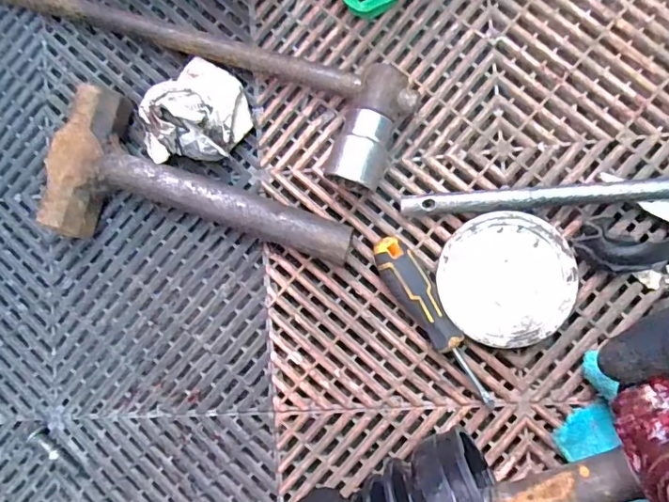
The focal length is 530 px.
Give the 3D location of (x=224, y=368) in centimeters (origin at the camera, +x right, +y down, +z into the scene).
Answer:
(-9.4, 10.1, 44.9)

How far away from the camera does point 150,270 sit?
0.466 meters

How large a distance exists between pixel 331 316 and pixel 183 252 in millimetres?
142

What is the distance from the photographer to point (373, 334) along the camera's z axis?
43.3cm

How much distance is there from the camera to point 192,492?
44.6 cm

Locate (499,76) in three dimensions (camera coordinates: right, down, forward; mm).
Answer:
(134, -142, 428)

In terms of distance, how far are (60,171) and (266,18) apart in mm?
218

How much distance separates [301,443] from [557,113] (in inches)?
13.37

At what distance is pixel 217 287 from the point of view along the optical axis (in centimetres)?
45.4

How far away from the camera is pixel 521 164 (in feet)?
1.381

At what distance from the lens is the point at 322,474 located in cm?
43.1

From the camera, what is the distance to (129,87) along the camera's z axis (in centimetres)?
47.8

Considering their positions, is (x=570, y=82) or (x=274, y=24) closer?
(x=570, y=82)

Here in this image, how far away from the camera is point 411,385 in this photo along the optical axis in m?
0.427

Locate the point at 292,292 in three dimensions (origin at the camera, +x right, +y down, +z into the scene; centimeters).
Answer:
(-3.5, 3.5, 44.4)

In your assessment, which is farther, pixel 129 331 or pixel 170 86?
pixel 129 331

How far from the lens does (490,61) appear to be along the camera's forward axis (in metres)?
0.430

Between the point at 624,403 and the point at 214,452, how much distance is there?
338 mm

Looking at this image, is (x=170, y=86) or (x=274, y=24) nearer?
(x=170, y=86)

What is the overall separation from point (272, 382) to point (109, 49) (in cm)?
33.6

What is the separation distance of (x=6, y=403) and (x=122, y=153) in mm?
253
